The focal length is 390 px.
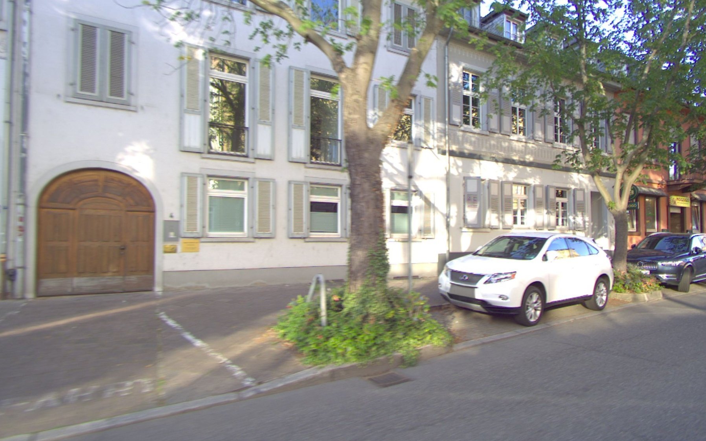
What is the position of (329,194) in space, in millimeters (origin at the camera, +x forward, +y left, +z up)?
(11630, 685, 766)

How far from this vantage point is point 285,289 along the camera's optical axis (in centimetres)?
949

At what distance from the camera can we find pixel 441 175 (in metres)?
13.5

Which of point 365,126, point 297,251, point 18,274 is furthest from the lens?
point 297,251

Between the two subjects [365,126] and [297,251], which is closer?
[365,126]

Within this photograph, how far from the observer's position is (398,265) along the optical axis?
12.5m

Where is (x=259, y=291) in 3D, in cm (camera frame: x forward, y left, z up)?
(913, 219, -161)

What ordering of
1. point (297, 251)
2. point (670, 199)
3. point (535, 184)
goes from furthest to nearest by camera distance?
1. point (670, 199)
2. point (535, 184)
3. point (297, 251)

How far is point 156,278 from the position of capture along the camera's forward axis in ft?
30.6

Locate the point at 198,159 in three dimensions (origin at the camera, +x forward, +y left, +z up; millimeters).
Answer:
(9841, 3884, 1467)

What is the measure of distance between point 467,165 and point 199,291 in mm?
9892

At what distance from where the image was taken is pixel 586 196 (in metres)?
17.4

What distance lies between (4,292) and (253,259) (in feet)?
16.6

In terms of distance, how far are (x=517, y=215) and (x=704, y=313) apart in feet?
26.9

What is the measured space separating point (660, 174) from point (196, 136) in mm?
23173

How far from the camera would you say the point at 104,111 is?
8.94 m

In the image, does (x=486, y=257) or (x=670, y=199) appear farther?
(x=670, y=199)

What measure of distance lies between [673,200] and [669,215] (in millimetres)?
1377

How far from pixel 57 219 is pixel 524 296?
32.6 feet

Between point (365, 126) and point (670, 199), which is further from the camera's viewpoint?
point (670, 199)

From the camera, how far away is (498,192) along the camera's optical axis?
1477cm

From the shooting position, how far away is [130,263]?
30.3 feet

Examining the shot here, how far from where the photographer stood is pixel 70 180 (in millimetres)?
8751
